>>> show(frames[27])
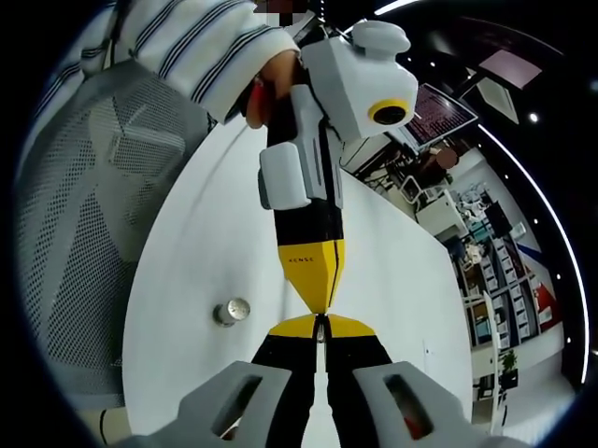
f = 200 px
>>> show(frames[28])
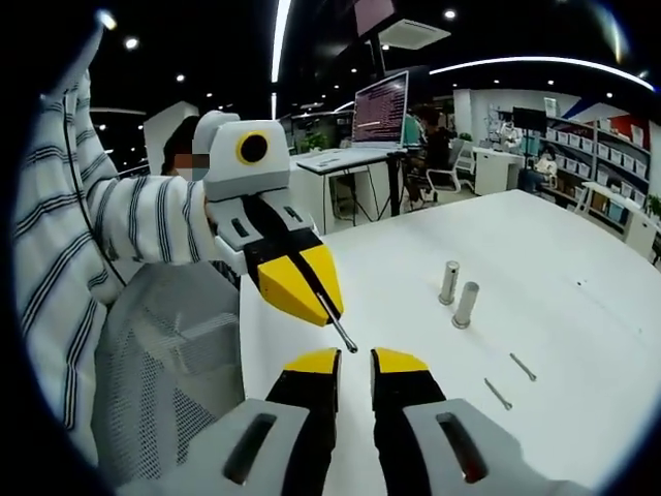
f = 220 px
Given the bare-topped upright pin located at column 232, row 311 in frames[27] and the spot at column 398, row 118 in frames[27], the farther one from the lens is the bare-topped upright pin located at column 232, row 311 in frames[27].
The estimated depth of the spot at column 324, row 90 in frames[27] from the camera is 0.088 m.
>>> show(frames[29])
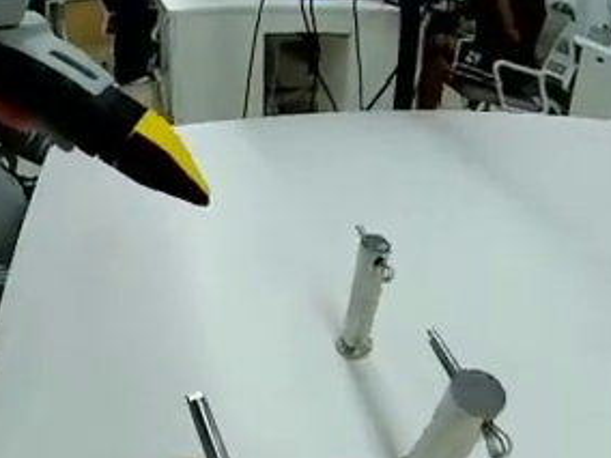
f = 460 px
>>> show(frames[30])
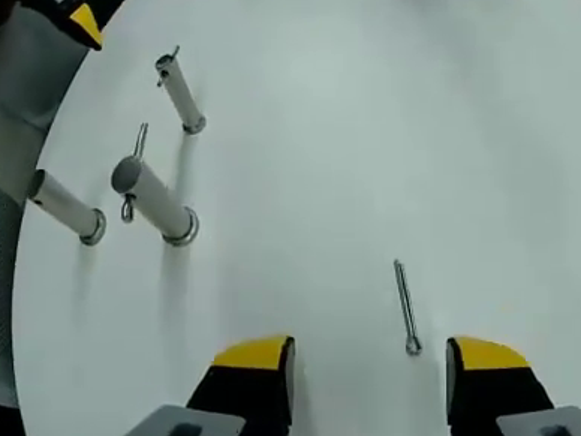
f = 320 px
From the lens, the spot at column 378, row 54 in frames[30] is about 0.239 m away.
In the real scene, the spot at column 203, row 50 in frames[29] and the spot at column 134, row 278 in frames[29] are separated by 1.767 m, point to point.
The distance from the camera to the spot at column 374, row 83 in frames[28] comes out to 0.577 m.
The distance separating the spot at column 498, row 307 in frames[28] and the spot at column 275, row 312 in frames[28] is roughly 0.346 m.
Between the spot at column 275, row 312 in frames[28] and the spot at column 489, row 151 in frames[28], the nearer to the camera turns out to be the spot at column 275, row 312 in frames[28].
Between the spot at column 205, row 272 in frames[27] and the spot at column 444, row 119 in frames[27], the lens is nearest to the spot at column 205, row 272 in frames[27].
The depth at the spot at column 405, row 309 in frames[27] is 0.394 m.
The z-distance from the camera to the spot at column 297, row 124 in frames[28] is 4.382 m.
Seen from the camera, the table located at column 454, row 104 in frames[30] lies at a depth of 0.209 m.
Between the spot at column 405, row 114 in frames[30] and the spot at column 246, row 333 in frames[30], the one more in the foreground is the spot at column 246, row 333 in frames[30].
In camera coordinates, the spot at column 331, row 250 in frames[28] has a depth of 0.475 m.
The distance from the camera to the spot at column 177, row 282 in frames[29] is 0.256 m.
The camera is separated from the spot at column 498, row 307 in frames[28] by 0.265 m.
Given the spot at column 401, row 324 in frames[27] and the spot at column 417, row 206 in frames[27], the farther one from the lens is the spot at column 417, row 206 in frames[27].
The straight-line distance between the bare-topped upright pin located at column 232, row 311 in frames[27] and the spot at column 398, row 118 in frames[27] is 0.187 m.
